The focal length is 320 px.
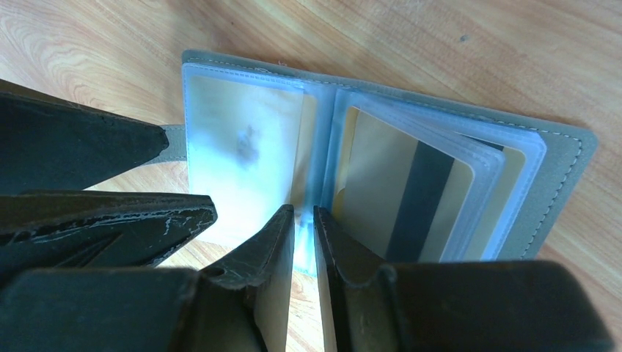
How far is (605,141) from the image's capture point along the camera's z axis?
0.311 feet

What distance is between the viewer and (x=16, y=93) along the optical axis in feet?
0.329

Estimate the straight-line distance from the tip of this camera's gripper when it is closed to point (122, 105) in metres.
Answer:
0.130

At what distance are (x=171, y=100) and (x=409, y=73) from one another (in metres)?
0.126

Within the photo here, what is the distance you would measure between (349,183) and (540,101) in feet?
0.224

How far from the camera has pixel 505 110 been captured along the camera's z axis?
0.104 m

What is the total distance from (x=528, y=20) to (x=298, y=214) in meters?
0.109

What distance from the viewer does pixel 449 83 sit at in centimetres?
10.8

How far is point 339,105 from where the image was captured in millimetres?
120

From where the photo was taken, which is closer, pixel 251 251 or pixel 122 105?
pixel 251 251

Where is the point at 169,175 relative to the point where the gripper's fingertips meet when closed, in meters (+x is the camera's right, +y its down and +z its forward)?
(-0.081, -0.017, 0.048)

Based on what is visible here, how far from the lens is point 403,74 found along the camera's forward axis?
114mm

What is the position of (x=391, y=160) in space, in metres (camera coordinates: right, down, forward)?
(0.028, -0.005, 0.107)

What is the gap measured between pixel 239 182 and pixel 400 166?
0.076 metres

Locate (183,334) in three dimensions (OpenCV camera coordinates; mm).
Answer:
(-12, 15, 30)

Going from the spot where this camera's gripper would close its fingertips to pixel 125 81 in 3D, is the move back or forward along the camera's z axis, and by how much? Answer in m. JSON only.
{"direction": "forward", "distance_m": 0.033}

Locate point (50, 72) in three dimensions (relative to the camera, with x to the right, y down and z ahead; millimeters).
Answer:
(-177, -70, 214)

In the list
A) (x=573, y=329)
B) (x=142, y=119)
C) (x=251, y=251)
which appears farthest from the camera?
(x=142, y=119)

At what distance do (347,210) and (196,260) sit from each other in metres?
0.137

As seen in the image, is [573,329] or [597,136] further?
[597,136]

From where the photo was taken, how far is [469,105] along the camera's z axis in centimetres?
10.6

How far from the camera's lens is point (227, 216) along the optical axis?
0.157 metres

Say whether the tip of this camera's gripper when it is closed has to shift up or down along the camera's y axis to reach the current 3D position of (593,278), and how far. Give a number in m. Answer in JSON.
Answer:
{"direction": "down", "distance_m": 0.019}

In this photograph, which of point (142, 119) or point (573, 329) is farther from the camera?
point (142, 119)

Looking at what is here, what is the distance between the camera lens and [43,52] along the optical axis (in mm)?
208

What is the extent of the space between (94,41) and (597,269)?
262mm

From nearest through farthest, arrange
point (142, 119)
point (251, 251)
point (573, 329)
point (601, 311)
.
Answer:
1. point (573, 329)
2. point (251, 251)
3. point (601, 311)
4. point (142, 119)
